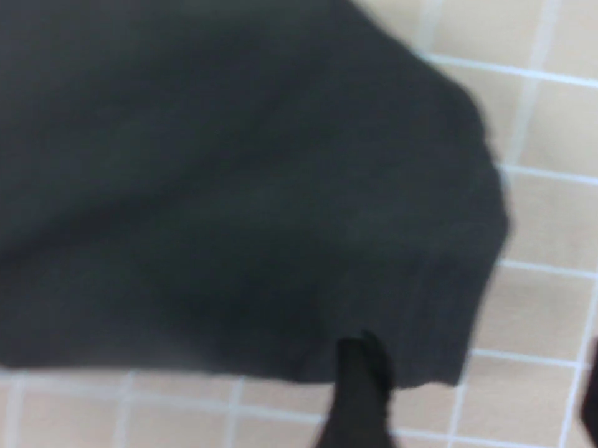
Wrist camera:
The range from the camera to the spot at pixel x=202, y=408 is 25 cm.
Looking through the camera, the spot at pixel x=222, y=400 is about 25 cm away.
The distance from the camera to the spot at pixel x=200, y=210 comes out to 24 cm.
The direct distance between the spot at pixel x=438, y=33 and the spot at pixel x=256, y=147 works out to 9 cm.
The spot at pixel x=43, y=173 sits 23 cm from the camera.
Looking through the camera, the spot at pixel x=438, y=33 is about 24 cm away.
